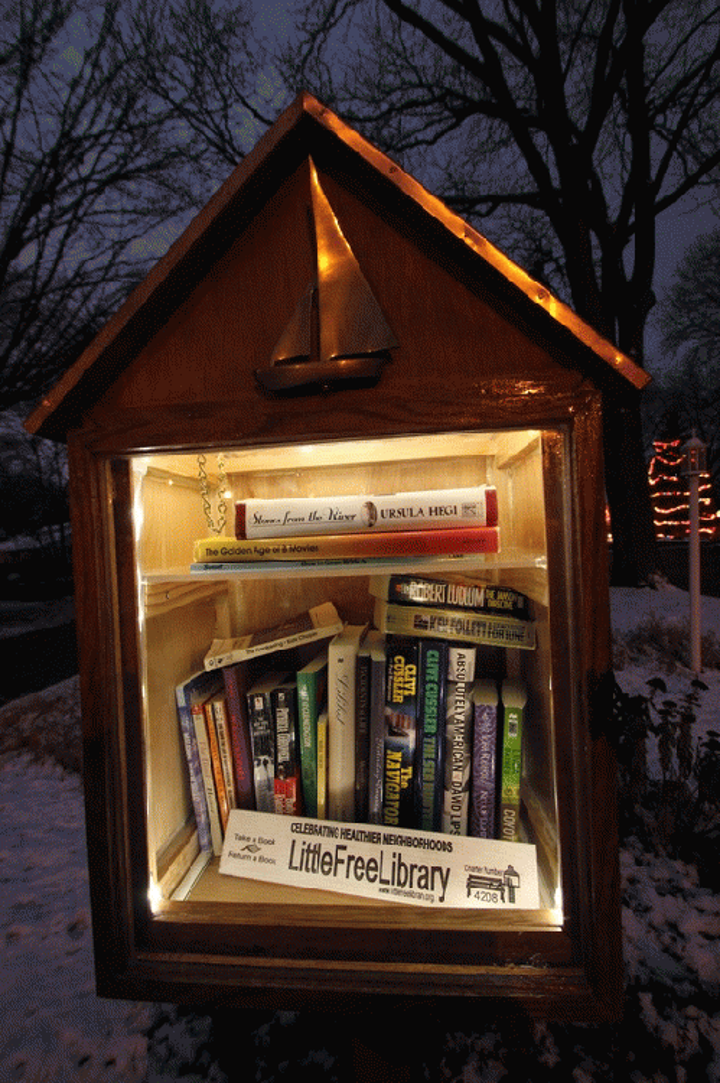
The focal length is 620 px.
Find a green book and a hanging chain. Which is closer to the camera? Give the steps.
Green book: pixel (511, 758), depth ≈ 56.7 cm
Hanging chain: pixel (208, 493), depth ≈ 72.2 cm
Depths: 56.7 < 72.2
Closer: green book
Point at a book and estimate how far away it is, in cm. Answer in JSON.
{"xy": [344, 547], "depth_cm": 54.3}
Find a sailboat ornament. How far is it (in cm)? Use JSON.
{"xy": [331, 315], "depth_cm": 47.5}
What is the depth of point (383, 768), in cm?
58.2
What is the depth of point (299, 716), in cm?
59.9
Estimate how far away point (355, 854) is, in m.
0.555
